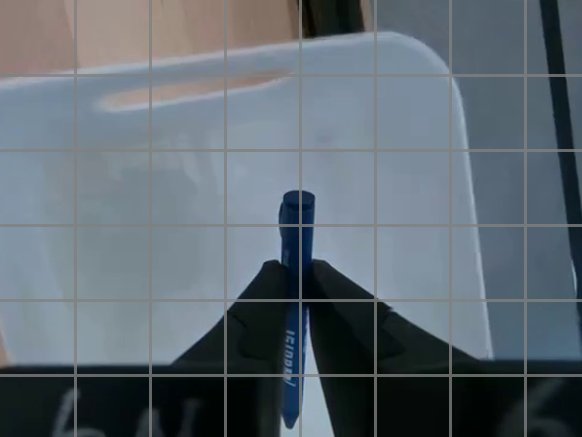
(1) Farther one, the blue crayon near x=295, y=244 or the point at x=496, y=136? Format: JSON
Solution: {"value": "point at x=496, y=136"}
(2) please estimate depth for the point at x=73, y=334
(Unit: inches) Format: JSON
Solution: {"value_in": 6.1}
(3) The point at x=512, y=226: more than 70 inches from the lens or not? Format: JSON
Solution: {"value": false}
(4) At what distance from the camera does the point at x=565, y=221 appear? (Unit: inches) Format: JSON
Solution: {"value_in": 54.7}
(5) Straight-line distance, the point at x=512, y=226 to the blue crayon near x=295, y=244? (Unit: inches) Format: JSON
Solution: {"value_in": 55.4}
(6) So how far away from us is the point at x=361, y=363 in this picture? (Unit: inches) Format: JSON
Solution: {"value_in": 2.7}
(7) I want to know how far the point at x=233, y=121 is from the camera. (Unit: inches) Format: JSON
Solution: {"value_in": 6.7}
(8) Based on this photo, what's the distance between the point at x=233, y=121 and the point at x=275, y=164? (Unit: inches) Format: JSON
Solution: {"value_in": 1.1}
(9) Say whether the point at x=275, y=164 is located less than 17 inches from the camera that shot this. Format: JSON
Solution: {"value": true}
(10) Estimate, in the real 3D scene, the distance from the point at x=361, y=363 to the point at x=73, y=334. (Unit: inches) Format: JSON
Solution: {"value_in": 5.4}
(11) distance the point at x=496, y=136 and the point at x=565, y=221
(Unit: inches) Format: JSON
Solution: {"value_in": 16.0}
